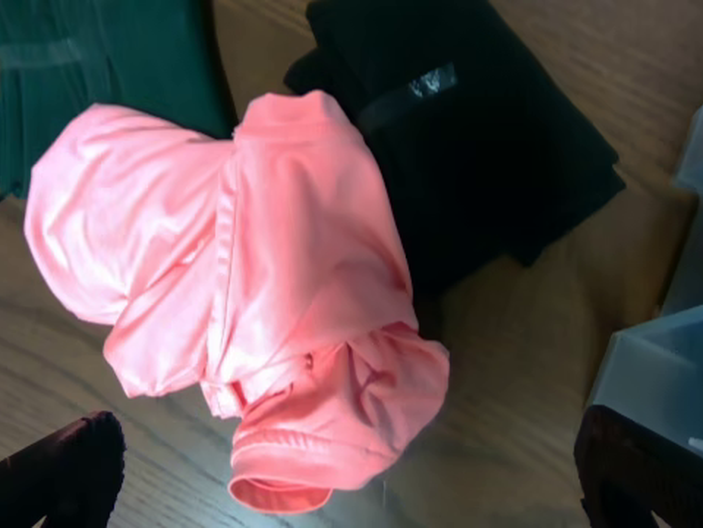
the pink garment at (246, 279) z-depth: 0.224 m
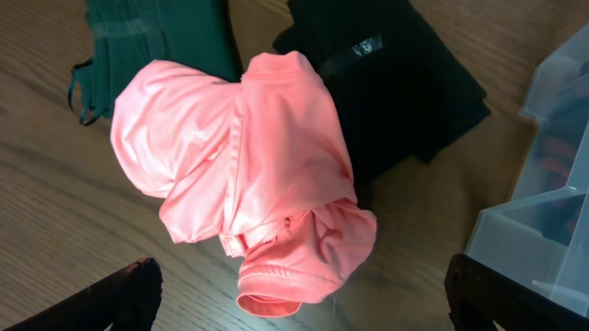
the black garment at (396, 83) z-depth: 0.252 m
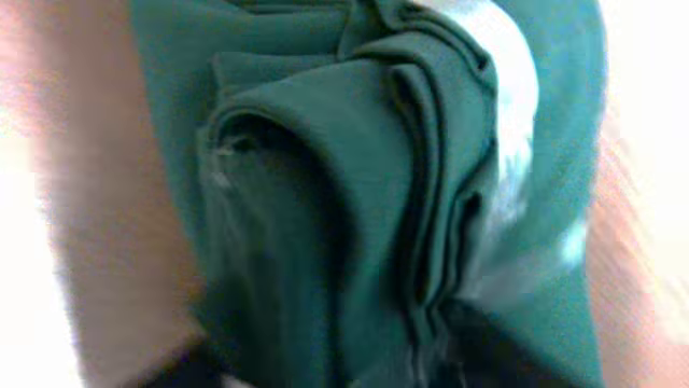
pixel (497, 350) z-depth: 0.065 m
